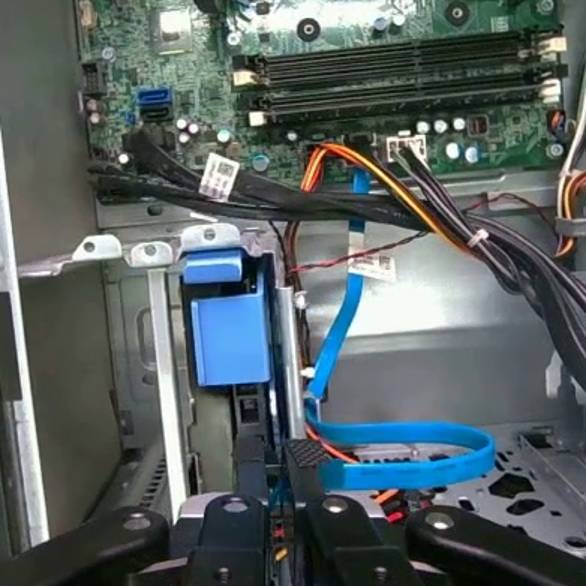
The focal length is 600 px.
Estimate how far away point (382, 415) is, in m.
0.34
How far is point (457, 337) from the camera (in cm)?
32.9
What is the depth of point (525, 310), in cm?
32.5
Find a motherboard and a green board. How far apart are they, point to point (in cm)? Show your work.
Motherboard: pixel (272, 14), depth ≈ 30.7 cm
Green board: pixel (147, 39), depth ≈ 31.3 cm
Gap in the image plane ≈ 6.6 cm
Depth gap = 31.3 − 30.7 = 0.6 cm
Total distance = √(gap in the image plane² + depth gap²) = √(6.6² + 0.6²) = 6.6 cm
